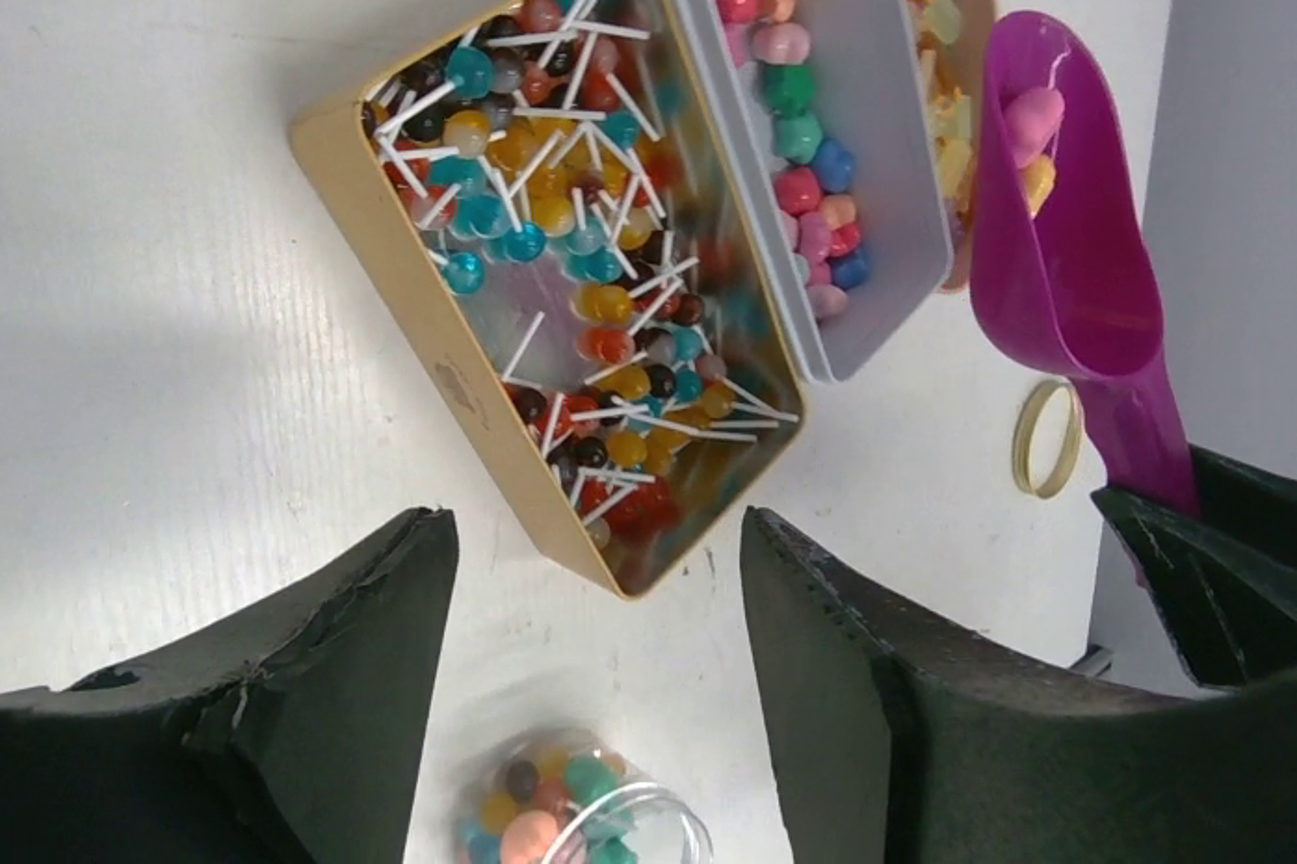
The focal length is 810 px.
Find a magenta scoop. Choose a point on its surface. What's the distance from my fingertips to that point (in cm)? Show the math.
Where the fingertips would meet: pixel (594, 528), depth ≈ 14.9 cm
Magenta scoop: pixel (1097, 277), depth ≈ 26.4 cm
Ahead = object depth − fingertip depth = 26.4 − 14.9 = 11.5 cm
Right of the fingertips ≈ 16.5 cm
Down from the fingertips ≈ -6.8 cm
Straight-line distance = √(ahead² + right² + down²) = √(11.5² + 16.5² + (-6.8)²) = 21.2 cm
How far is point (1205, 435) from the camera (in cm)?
65.2
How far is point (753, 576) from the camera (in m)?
0.13
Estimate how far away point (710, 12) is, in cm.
24.0
